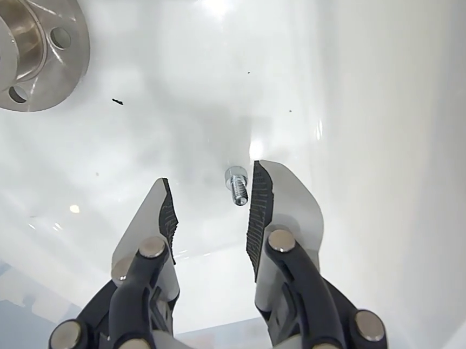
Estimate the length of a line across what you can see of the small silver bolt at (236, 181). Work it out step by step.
Physical size ≈ 2.1 cm
Edges: (236, 166), (236, 205)
Apparent size = 205 - 166 = 39 px
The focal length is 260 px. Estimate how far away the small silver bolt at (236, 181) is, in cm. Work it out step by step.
Depth = focal length · physical size / apparent size = 260 · 2.1 / 39 = 14.0 cm
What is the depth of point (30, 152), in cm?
12.4
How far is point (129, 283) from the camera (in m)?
0.075
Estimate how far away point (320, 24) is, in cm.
9.8
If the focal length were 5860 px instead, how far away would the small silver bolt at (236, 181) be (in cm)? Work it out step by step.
Depth = focal length · physical size / apparent size = 5860 · 2.1 / 39 = 315.5 cm
